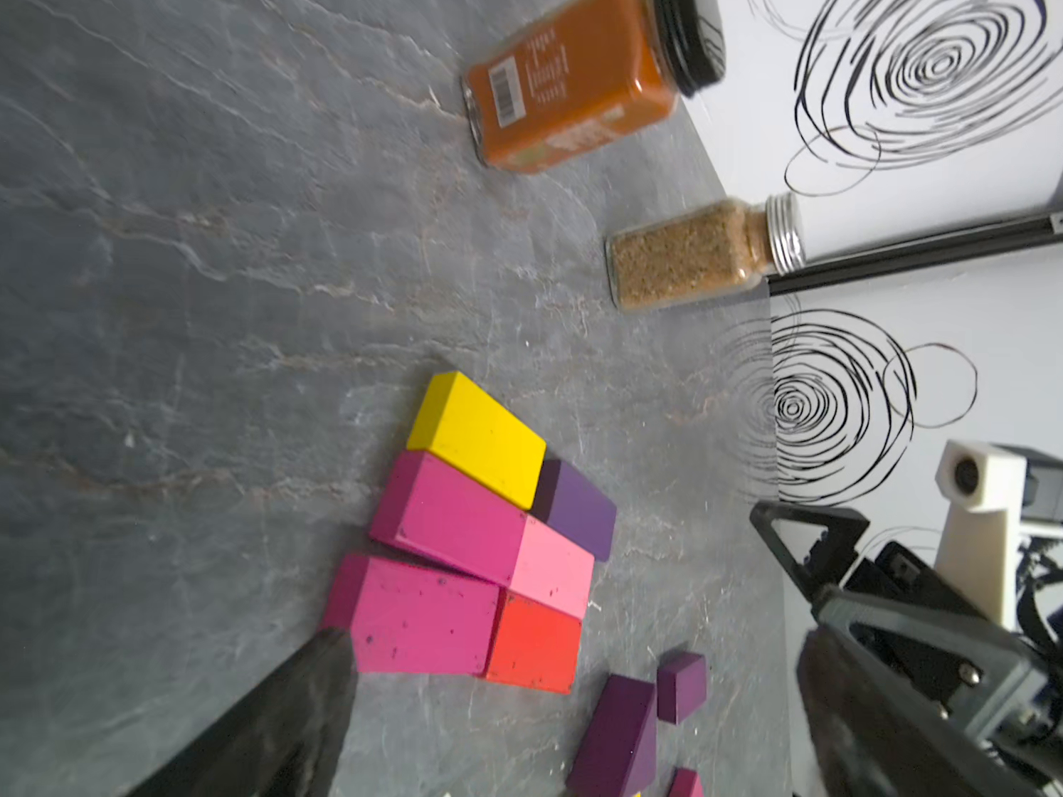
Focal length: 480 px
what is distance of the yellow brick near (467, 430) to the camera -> 17.9 cm.
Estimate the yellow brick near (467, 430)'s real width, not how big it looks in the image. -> 2.9 cm.
